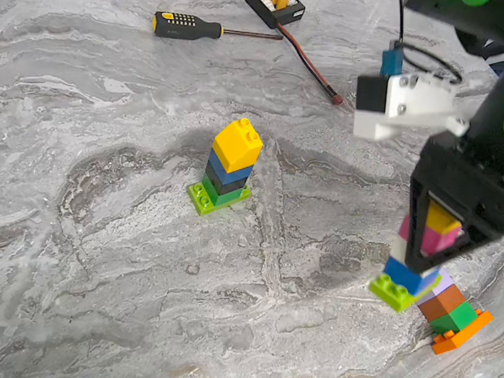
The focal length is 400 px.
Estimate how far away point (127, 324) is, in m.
0.359
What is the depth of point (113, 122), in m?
0.454
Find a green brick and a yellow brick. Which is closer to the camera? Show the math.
Green brick: pixel (464, 315), depth ~ 41.0 cm
Yellow brick: pixel (236, 142), depth ~ 36.9 cm
Depths: 36.9 < 41.0
Answer: yellow brick
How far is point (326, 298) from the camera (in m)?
0.420
